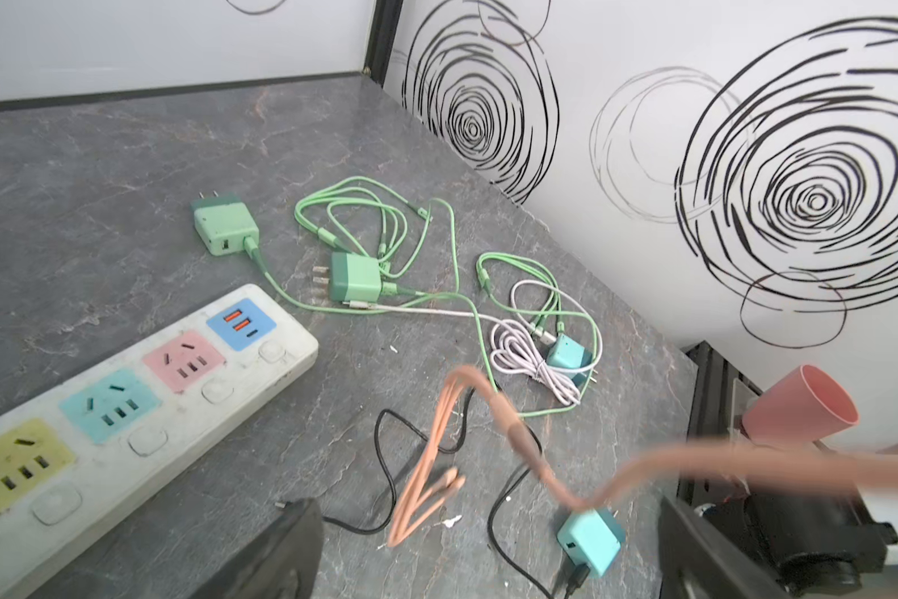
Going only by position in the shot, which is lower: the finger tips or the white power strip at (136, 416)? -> The finger tips.
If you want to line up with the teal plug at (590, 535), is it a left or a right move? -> Right.
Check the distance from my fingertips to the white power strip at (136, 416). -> 0.255 metres.
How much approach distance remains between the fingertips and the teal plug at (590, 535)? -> 0.136 metres.
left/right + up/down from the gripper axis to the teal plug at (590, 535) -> 0.083 metres right; 0.221 metres down.
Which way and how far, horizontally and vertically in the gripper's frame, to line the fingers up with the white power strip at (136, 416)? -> 0.215 metres left; 0.077 metres down.
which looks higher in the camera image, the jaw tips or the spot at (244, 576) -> The jaw tips.
